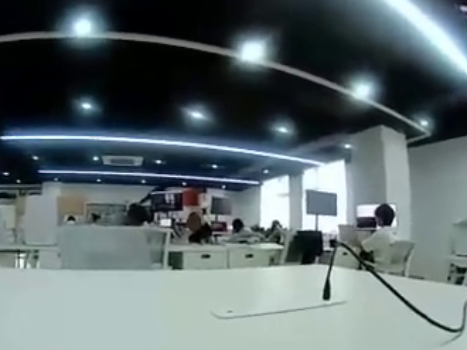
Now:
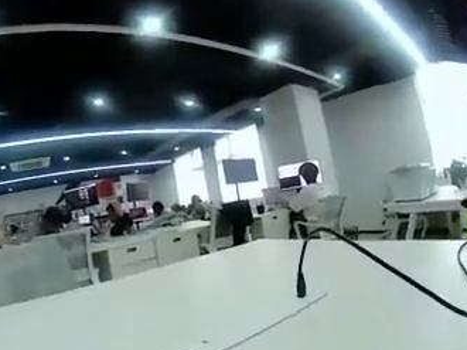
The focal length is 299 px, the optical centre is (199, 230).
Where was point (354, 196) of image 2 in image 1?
[423, 245]
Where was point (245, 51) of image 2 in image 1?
[339, 88]
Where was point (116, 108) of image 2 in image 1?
[212, 123]
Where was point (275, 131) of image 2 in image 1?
[360, 169]
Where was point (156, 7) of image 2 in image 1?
[258, 35]
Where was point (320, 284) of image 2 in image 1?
[342, 294]
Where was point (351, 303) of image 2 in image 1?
[359, 310]
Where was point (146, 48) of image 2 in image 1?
[246, 72]
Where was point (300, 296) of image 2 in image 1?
[325, 298]
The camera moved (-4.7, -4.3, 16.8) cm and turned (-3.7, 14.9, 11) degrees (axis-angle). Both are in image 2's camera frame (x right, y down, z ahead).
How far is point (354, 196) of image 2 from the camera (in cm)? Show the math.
In image 1: (423, 245)
Lens distortion: too large to triangulate
Estimated depth ≈ 479.6 cm
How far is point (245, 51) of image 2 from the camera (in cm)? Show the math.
In image 1: (339, 88)
Lens distortion: too large to triangulate
Estimated depth ≈ 293.8 cm
